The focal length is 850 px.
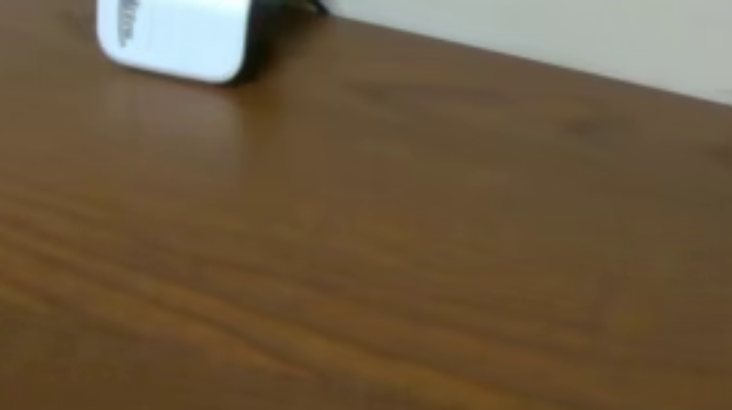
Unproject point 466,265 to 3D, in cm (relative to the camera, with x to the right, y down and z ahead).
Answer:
(4.8, 2.8, 39.9)

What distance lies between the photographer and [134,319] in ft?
1.15

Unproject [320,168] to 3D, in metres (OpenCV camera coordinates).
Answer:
(-0.022, -0.020, 0.457)

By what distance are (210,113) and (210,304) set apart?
16.2cm

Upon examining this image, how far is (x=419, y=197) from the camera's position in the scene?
44.5 cm

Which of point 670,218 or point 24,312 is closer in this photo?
point 24,312

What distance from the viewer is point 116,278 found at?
0.37 m

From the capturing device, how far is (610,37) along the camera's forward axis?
1.921 feet

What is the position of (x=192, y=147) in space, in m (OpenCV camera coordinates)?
(-0.089, -0.030, 0.461)

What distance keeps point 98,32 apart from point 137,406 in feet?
1.06

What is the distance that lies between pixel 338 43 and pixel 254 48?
7.8 cm

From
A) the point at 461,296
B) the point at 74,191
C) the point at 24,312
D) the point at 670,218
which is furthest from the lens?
the point at 670,218

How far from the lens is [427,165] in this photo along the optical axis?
47.1 centimetres

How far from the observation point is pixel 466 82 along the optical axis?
56.4 cm

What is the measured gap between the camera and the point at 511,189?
45.9 cm

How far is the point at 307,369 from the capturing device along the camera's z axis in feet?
1.10

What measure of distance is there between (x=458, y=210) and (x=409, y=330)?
96mm

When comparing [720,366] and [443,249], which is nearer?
[720,366]

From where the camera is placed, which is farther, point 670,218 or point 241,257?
point 670,218

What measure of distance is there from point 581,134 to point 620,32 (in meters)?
0.11

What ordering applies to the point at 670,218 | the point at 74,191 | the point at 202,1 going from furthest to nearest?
the point at 202,1 → the point at 670,218 → the point at 74,191

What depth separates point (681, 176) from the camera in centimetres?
49.3
